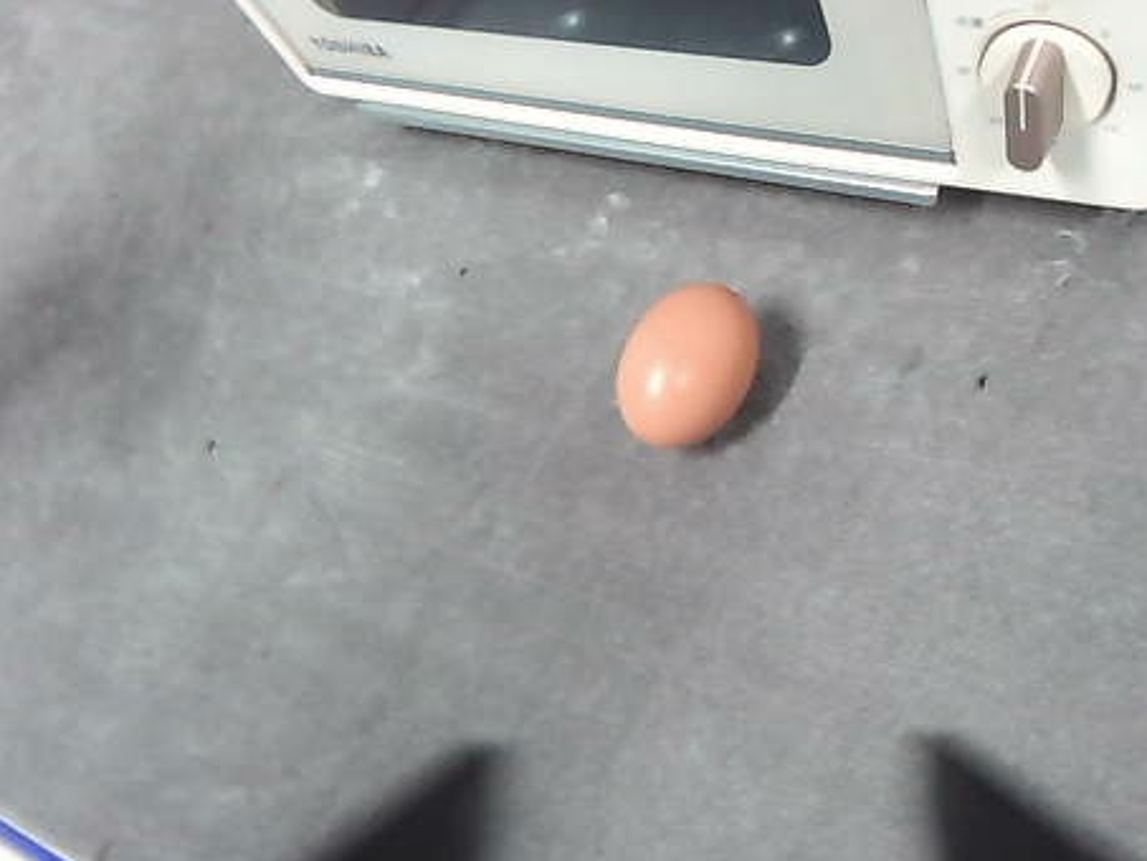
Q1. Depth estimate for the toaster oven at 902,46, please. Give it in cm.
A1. 32.8 centimetres

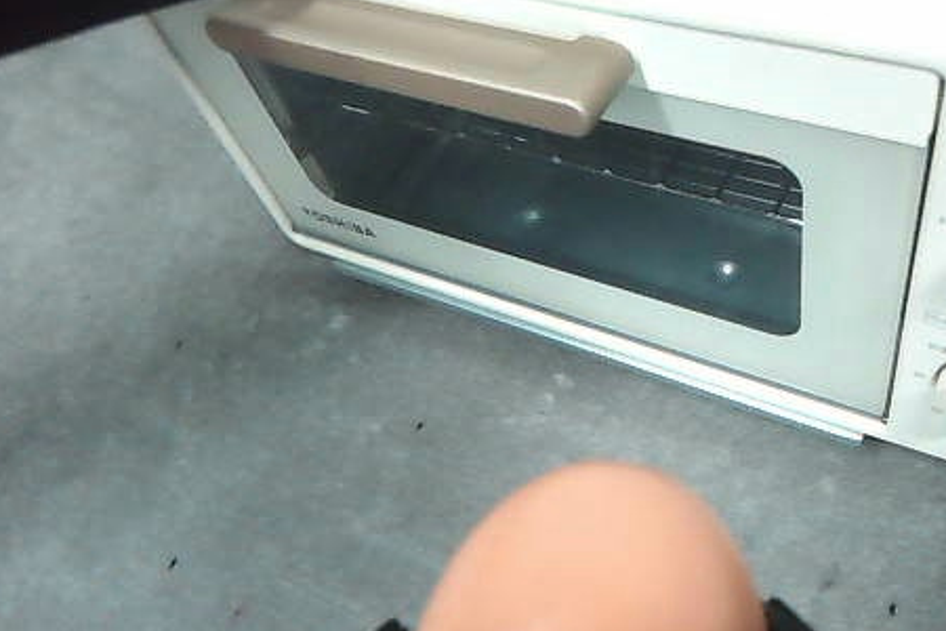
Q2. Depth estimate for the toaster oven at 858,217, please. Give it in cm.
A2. 26.9 centimetres

